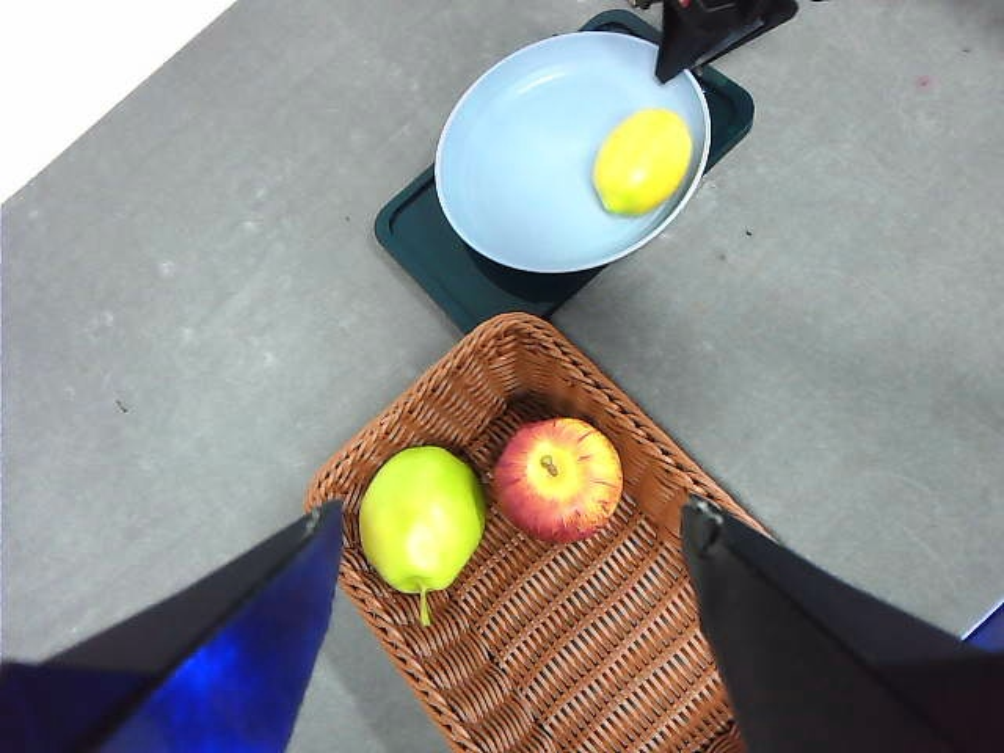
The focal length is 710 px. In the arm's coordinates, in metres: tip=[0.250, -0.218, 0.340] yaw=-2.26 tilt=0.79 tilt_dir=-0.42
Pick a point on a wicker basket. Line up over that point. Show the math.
Wicker basket: at (628, 659)
Going straight down, the gripper lands at: (659, 625)
Gap right in the image ≈ -0.020 m
Gap up in the image ≈ -0.019 m
Image right, in the arm's axes = (cos(yaw), sin(yaw)) = (cos(-2.26), sin(-2.26)) = (-0.636, -0.772)
Image up, in the arm's axes = (-sin(yaw), cos(yaw)) = (0.772, -0.636)
Move = gap right · image right + gap up · image up = -0.020 · (-0.636, -0.772) + (-0.019) · (0.772, -0.636) = (-0.002, 0.028) m
New position = tip + move = (0.250, -0.218) + (-0.002, 0.028) = (0.248, -0.190) m
Length of the move = √((-0.002)² + 0.028²) = 0.028 m
Lined up before moving (within 0.02 m)? 0.028 ≥ 0.02, so no
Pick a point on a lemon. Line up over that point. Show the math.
Lemon: at (643, 160)
Going straight down, the gripper lands at: (659, 625)
Gap right in the image ≈ 0.019 m, ignoring height (the point only appears left of the landing spot because of the viewpoint)
Gap up in the image ≈ 0.297 m
Image right, in the arm's axes = (cos(yaw), sin(yaw)) = (cos(-2.26), sin(-2.26)) = (-0.636, -0.772)
Image up, in the arm's axes = (-sin(yaw), cos(yaw)) = (0.772, -0.636)
Move = gap right · image right + gap up · image up = 0.019 · (-0.636, -0.772) + 0.297 · (0.772, -0.636) = (0.217, -0.204) m
New position = tip + move = (0.250, -0.218) + (0.217, -0.204) = (0.467, -0.422) m
Length of the move = √(0.217² + (-0.204)²) = 0.298 m
Lined up before moving (within 0.02 m)? 0.298 ≥ 0.02, so no
